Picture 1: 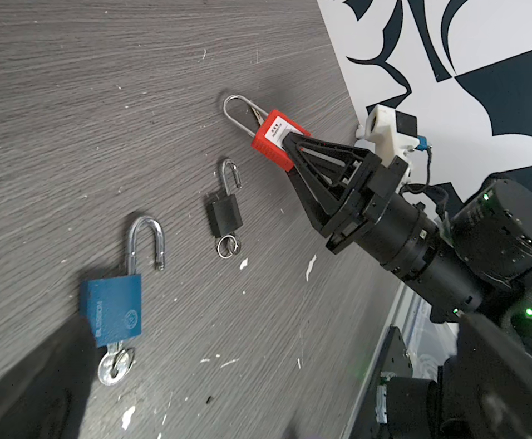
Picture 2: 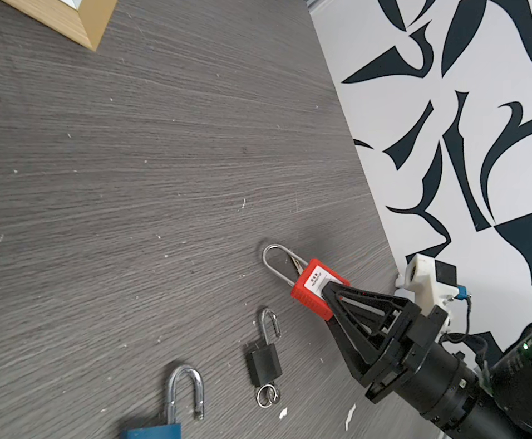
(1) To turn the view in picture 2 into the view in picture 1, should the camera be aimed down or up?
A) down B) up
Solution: A
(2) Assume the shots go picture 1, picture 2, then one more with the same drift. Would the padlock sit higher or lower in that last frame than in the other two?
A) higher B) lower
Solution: B
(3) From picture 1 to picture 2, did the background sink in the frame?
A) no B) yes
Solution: B
